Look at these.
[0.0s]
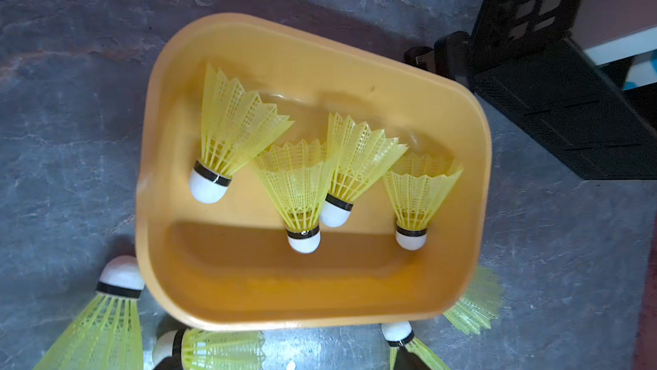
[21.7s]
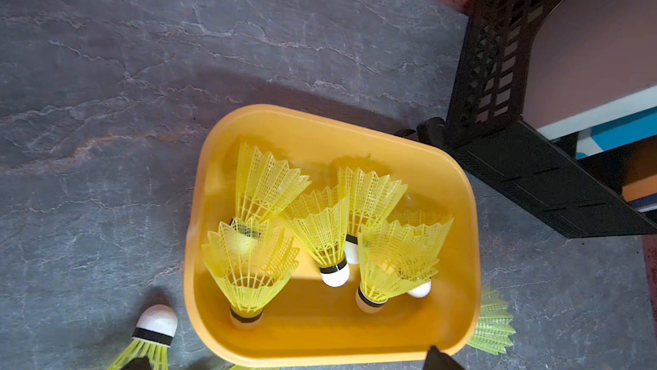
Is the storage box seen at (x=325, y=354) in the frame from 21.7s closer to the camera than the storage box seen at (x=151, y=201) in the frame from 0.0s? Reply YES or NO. NO.
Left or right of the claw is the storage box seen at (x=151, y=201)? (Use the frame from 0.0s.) Left.
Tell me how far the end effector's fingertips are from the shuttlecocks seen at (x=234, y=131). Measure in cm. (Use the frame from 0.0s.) 12.6cm.
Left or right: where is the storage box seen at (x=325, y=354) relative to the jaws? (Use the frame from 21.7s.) Right.
